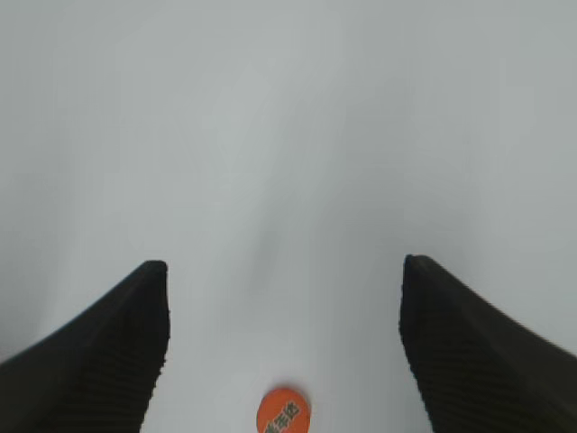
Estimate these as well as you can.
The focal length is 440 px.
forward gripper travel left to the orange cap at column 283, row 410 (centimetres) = 7
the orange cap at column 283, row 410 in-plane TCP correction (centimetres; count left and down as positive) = (0, 12)
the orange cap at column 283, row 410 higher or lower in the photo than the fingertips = lower
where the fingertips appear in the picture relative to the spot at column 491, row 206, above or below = below
